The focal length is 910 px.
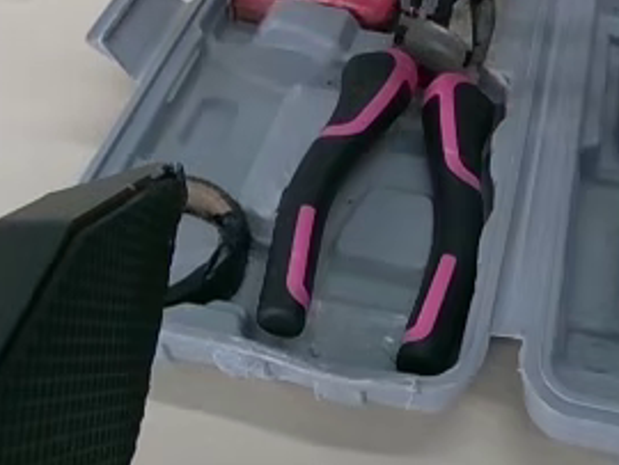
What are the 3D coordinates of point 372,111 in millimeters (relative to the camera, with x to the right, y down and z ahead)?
(18, -36, 269)

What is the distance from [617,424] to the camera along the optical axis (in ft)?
0.678

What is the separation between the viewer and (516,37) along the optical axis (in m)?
0.297

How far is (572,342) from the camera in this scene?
0.768 feet

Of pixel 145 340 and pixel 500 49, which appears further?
pixel 500 49

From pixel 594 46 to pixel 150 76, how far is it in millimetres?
147

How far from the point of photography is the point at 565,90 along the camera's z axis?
0.277 meters

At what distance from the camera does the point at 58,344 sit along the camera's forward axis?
7.3 cm

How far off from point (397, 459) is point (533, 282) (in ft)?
0.183

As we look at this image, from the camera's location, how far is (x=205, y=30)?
0.316 metres

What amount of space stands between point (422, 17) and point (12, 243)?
0.221 meters

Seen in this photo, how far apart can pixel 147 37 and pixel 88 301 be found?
0.234 meters

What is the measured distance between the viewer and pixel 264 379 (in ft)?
0.817

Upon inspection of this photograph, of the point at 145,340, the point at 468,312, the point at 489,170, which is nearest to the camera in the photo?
the point at 145,340

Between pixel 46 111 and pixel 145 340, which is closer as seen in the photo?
pixel 145 340

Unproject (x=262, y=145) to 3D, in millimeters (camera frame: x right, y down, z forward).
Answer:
(-15, -27, 281)

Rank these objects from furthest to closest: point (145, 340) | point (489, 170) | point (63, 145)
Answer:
point (63, 145) → point (489, 170) → point (145, 340)

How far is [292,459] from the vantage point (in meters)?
0.238

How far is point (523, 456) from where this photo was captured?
0.749ft

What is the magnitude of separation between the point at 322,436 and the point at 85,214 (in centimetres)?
16.9

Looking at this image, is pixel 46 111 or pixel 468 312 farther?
pixel 46 111

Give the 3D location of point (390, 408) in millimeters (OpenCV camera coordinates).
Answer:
(21, 45, 241)

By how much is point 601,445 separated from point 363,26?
0.539 ft
